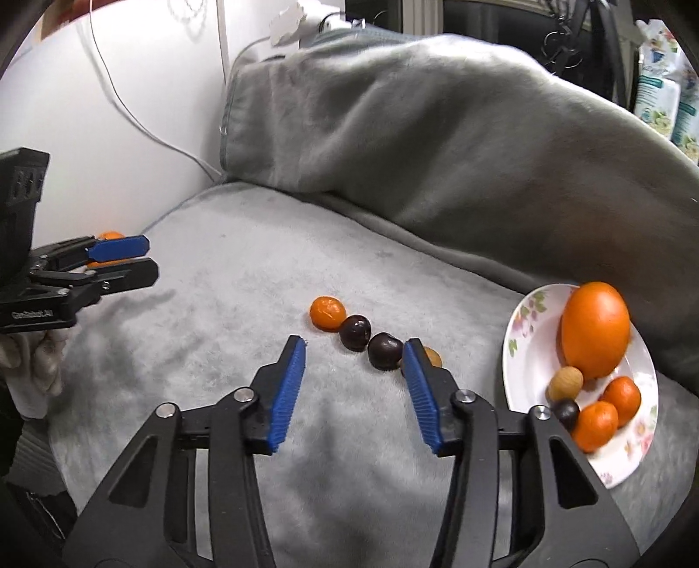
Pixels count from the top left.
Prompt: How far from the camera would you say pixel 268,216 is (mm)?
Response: ~322mm

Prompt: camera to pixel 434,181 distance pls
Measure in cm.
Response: ~23.5cm

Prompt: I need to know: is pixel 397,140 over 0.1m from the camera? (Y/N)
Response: Y

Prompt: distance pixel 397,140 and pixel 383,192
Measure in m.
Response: ~0.071m

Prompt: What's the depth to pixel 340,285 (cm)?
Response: ~23.7cm

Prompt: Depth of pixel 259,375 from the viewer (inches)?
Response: ~3.5in

